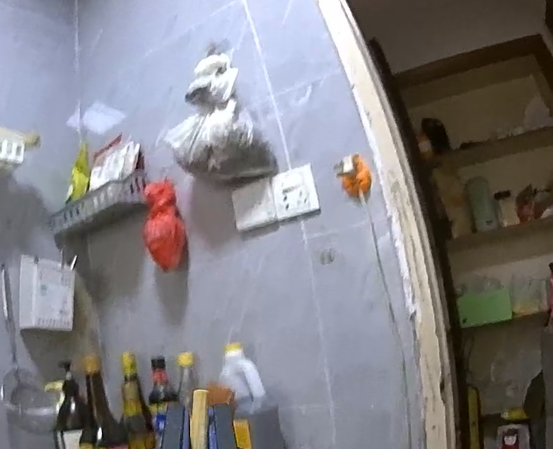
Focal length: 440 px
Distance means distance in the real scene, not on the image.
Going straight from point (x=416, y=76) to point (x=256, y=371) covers 177.0 cm.
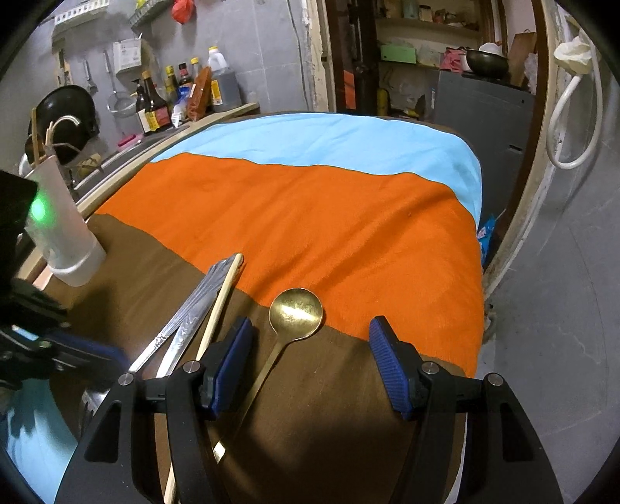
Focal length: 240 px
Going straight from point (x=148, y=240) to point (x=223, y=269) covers 10.3 cm.
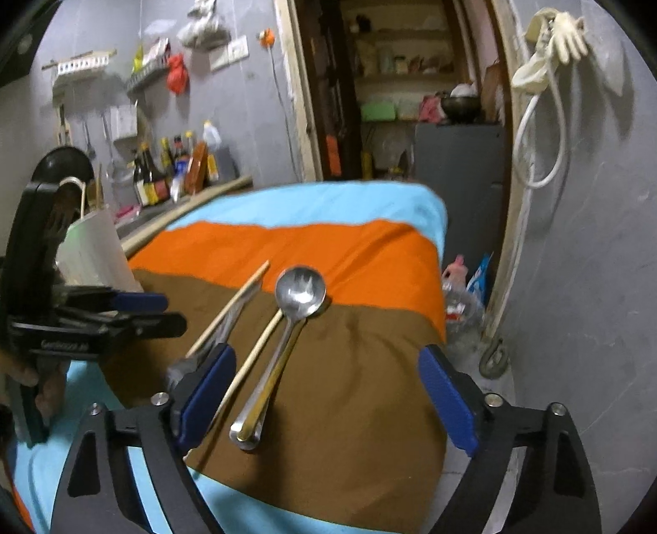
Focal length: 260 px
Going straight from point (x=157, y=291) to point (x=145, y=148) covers 81.6 cm.
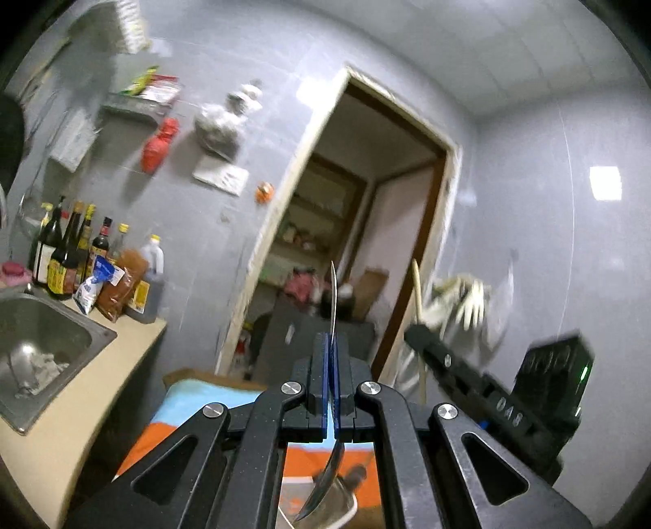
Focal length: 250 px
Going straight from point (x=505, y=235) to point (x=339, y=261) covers 150.8 cm.
